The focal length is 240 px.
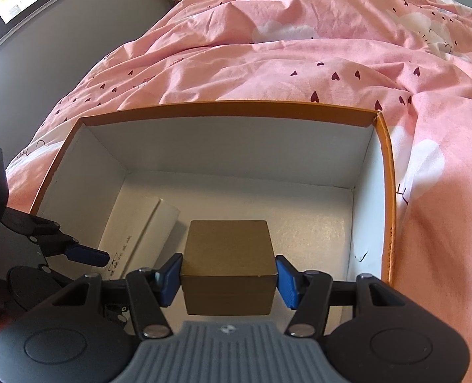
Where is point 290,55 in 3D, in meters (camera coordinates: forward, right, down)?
(0.379, 0.097, -0.238)

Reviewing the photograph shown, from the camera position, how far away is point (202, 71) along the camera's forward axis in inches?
14.57

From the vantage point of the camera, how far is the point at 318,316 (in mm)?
62

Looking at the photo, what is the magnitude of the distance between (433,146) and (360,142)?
0.085 metres

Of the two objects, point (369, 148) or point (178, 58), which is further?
point (178, 58)

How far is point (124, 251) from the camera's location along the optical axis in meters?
0.244

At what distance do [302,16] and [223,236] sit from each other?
450 mm

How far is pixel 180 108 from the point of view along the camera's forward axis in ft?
0.670

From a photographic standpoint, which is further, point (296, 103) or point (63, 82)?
point (63, 82)

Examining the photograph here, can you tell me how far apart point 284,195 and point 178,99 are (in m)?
0.208

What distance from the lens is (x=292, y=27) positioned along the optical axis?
1.311 feet

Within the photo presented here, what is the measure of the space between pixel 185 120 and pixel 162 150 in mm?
64

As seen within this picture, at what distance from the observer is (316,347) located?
4.7cm

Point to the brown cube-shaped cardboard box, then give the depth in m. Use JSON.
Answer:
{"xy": [229, 253], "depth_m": 0.131}

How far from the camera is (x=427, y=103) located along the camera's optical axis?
0.679 ft

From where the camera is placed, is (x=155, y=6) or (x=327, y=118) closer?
(x=327, y=118)

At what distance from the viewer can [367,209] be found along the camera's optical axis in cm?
17.2

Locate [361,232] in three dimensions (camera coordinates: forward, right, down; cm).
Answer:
(18.0, 10.1, 3.2)
